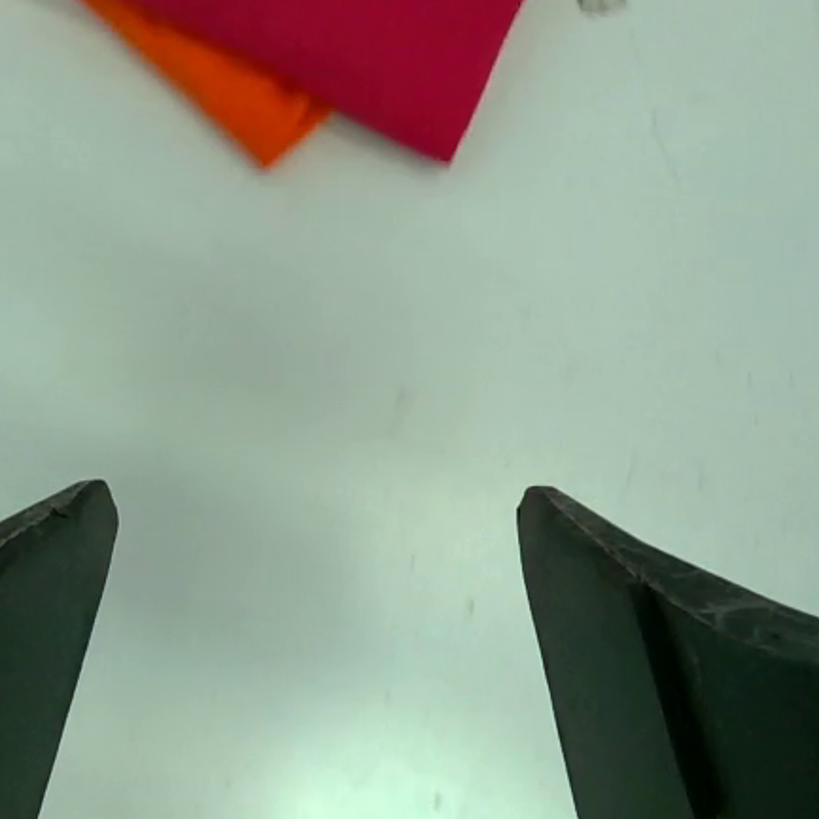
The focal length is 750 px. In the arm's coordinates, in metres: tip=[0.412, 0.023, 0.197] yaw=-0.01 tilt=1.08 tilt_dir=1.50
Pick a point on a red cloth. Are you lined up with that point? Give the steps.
Red cloth: pixel (394, 40)
Where the gripper would land, going straight down: (290, 532)
Gap right in the image ≈ 0.043 m
Gap up in the image ≈ 0.213 m
Image right, in the arm's axes = (cos(yaw), sin(yaw)) = (cos(-0.01), sin(-0.01)) = (1.000, -0.010)
Image up, in the arm's axes = (-sin(yaw), cos(yaw)) = (0.010, 1.000)
Move = gap right × image right + gap up × image up = 0.043 × (1.000, -0.010) + 0.213 × (0.010, 1.000) = (0.045, 0.213) m
Goal = tip + move = (0.412, 0.023) + (0.045, 0.213) = (0.457, 0.236) m
Length of the move = √(0.045² + 0.213²) = 0.218 m
Lined up (within 0.02 m)? 0.218 ≥ 0.02, so no
